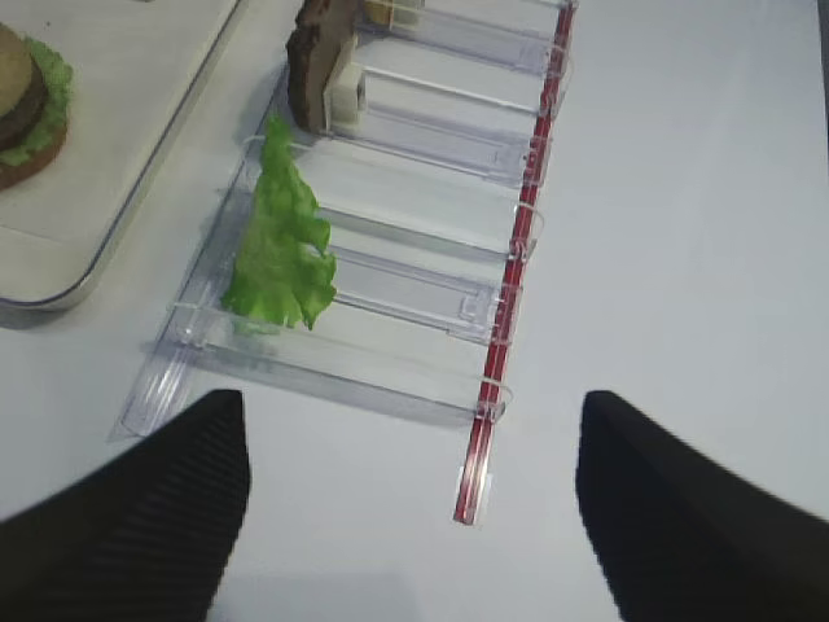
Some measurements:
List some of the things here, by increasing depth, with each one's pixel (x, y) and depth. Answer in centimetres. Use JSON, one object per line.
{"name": "green lettuce leaf", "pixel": [284, 272], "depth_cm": 31.2}
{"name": "brown patty", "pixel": [21, 119], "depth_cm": 36.2}
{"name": "brown patty", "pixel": [11, 176], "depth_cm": 37.1}
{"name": "toy hamburger", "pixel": [35, 80], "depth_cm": 37.2}
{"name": "green lettuce leaf", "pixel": [57, 75], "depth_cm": 39.3}
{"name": "white tray", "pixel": [136, 65], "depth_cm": 42.9}

